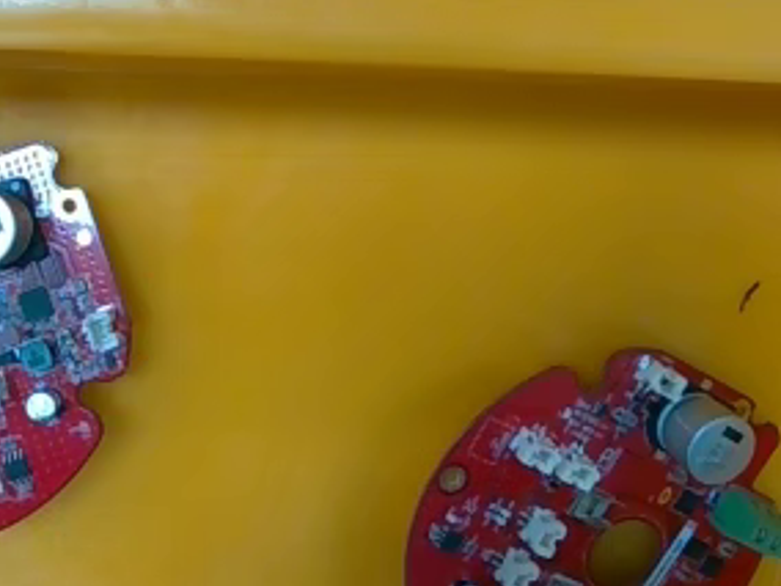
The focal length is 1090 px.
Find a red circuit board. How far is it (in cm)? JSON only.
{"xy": [559, 449], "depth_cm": 23.7}
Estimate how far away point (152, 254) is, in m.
0.23
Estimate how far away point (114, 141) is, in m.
0.23
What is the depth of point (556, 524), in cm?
23.9
